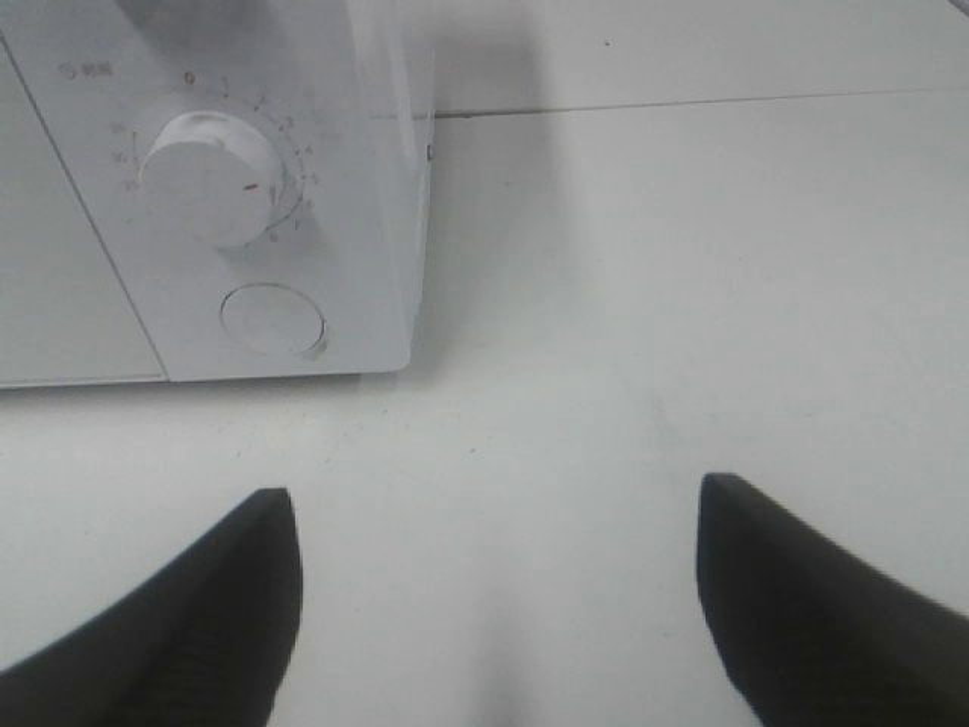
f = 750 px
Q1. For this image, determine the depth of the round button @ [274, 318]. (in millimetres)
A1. 268

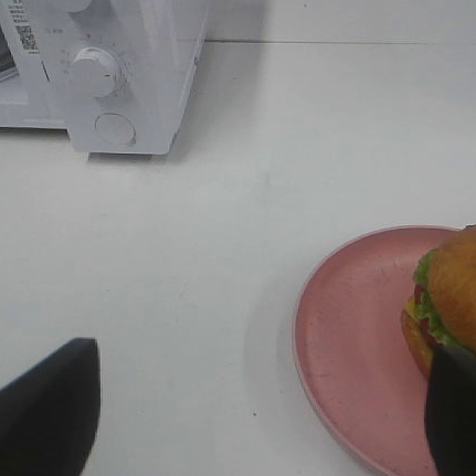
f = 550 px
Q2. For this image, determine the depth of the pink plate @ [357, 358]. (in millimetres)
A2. 383

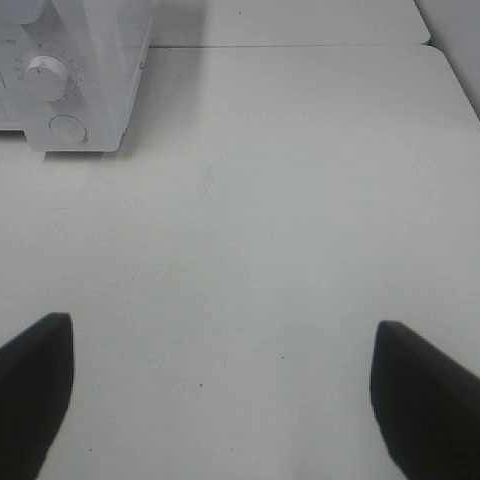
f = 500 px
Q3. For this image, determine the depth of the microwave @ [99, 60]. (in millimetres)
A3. 456

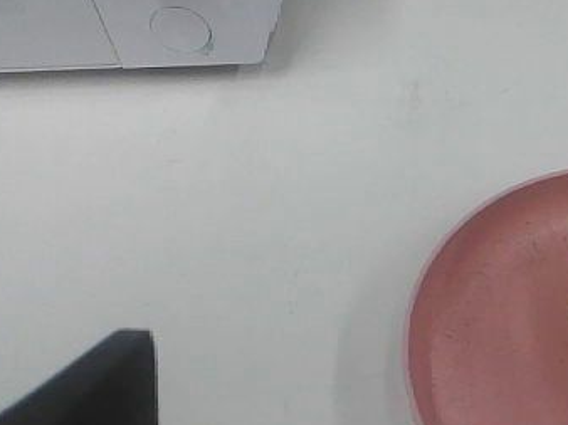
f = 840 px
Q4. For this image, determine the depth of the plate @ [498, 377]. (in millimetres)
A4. 387

